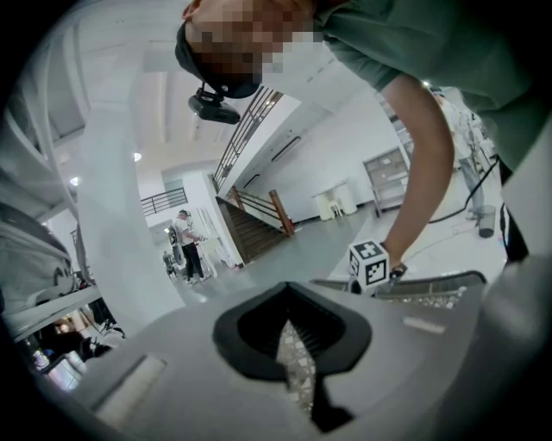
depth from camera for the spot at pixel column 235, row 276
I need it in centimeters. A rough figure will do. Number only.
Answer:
234
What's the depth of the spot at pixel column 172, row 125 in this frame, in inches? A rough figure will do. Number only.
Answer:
167
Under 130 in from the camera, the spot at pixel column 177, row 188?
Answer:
nope
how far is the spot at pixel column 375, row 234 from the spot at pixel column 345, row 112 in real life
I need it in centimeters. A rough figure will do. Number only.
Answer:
352
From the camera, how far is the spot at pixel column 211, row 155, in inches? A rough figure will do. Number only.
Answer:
265
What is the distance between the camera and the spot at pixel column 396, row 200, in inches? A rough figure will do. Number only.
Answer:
113
